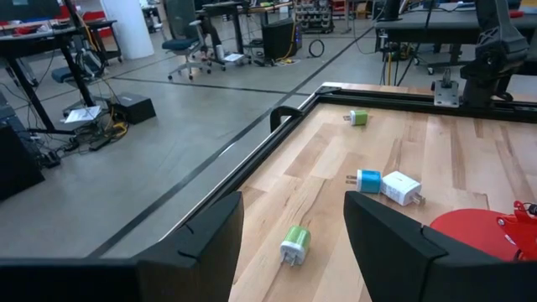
Q: The blue block at 368,181 is the goal: which vertical direction on screen gets the green-and-white plug there?
A: up
Q: Looking at this image, is the green-and-white plug narrow enough for a gripper whose fingers open to 16 millimeters? Answer yes or no.
A: no
Q: Find the white block at 401,188 in the image. Is the green-and-white plug to the right or left of it?
A: left
